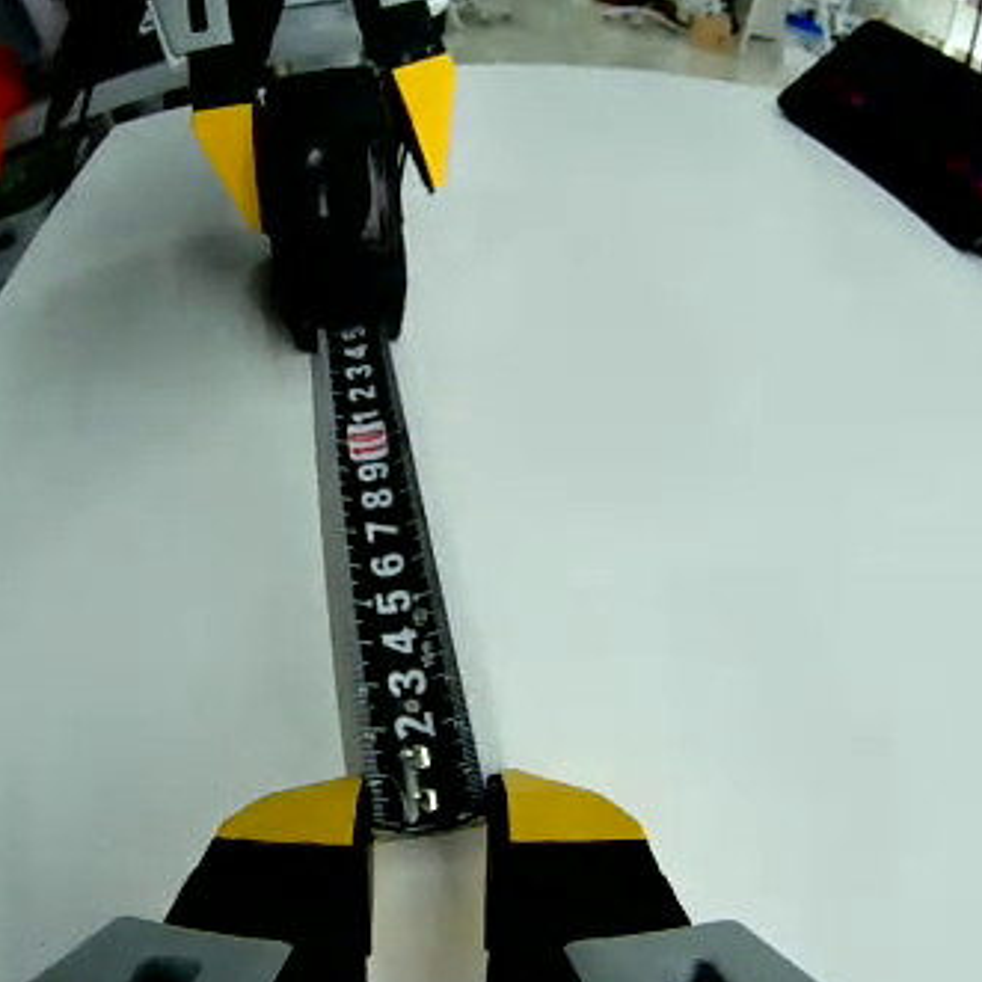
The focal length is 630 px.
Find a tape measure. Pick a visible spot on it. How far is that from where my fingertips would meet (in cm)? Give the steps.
Where the fingertips would meet: at (450, 754), depth ≈ 12.5 cm
Tape measure: at (419, 766), depth ≈ 11.6 cm
Forward = object depth − fingertip depth = 11.6 − 12.5 = -0.9 cm
Right of the fingertips ≈ -0.6 cm
Down from the fingertips ≈ -0.2 cm
Total distance = √(forward² + right² + down²) = √((-0.9)² + (-0.6)² + (-0.2)²) = 1.1 cm
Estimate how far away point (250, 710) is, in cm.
14.1
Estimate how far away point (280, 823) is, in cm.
8.2
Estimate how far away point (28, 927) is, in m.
0.100
